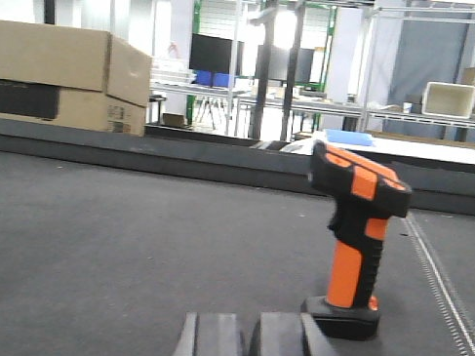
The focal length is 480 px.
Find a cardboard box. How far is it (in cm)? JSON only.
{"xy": [68, 77], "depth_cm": 106.8}
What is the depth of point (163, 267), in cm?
59.3
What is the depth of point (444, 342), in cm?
48.3
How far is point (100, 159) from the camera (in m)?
1.08
